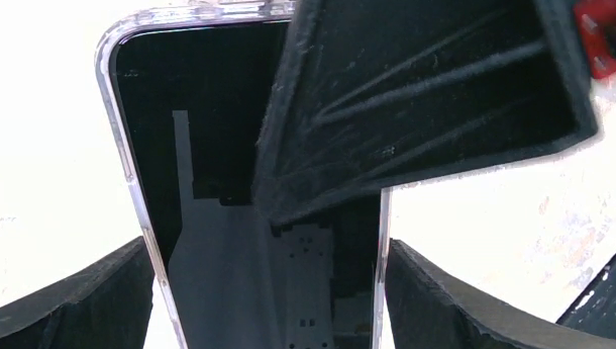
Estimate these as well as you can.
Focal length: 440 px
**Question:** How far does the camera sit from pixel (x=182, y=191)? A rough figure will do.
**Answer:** It's 5 in away.

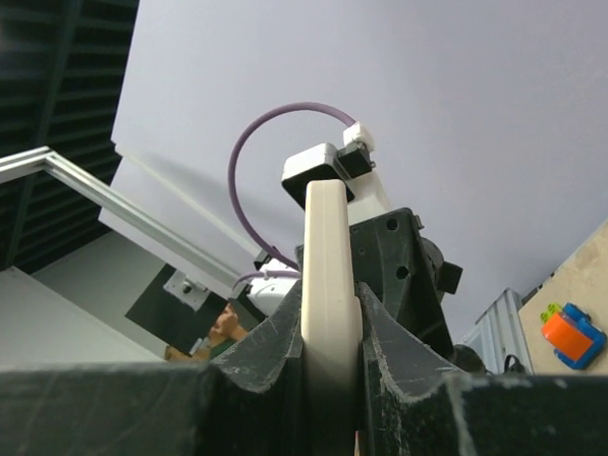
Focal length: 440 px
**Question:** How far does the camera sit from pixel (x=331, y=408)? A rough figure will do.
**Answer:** It's 4 in away.

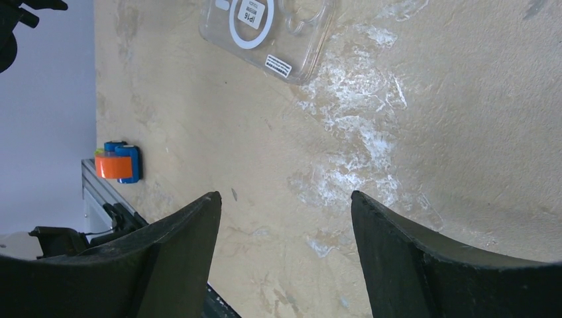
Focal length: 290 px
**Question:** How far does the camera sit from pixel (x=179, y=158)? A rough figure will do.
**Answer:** It's 15 in away.

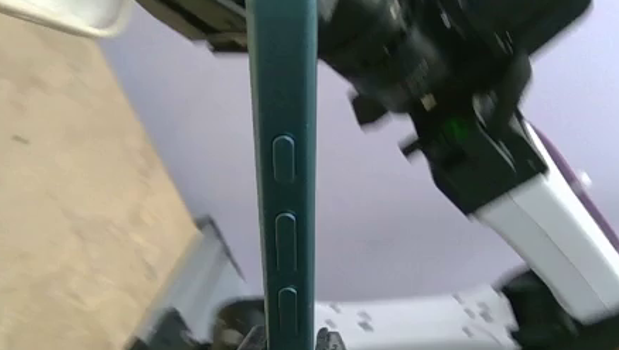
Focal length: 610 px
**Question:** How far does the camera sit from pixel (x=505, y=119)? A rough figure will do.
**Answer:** It's 13 in away.

